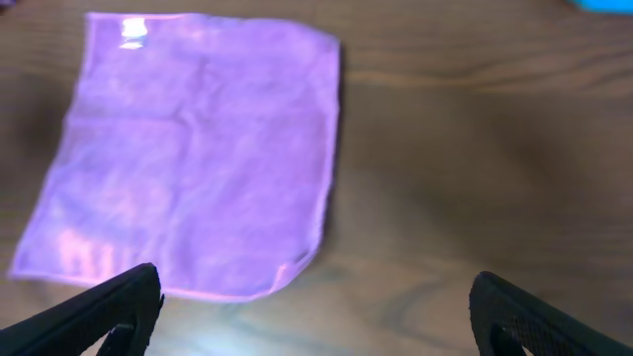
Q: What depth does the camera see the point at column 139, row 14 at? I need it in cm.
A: 39 centimeters.
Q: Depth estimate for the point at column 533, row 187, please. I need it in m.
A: 0.27 meters.
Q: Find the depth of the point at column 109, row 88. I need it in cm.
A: 35 centimeters.
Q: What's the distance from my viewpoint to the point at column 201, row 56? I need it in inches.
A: 14 inches.
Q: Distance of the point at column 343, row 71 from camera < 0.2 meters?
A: No.
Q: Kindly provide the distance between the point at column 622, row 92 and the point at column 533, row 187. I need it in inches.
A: 5 inches.
